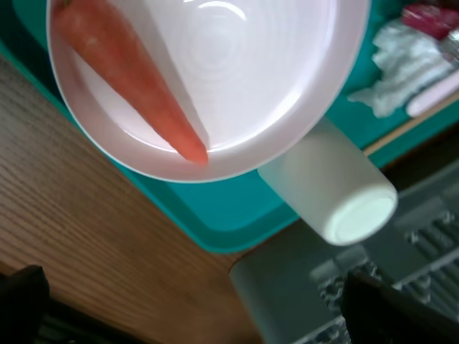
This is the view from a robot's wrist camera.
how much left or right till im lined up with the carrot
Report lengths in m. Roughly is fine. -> Close to 0.05 metres to the left.
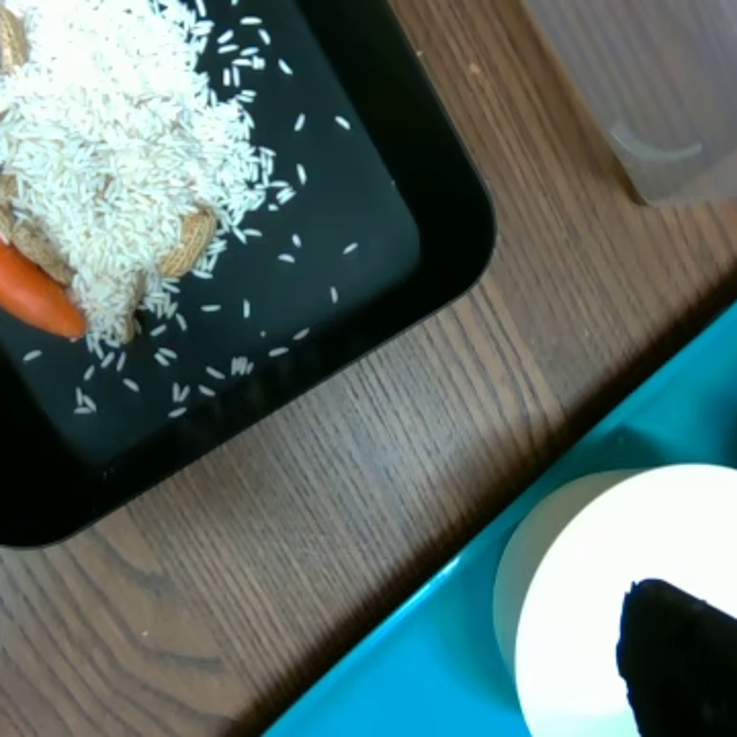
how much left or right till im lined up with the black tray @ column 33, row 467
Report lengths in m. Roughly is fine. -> Close to 0.09 metres to the left.
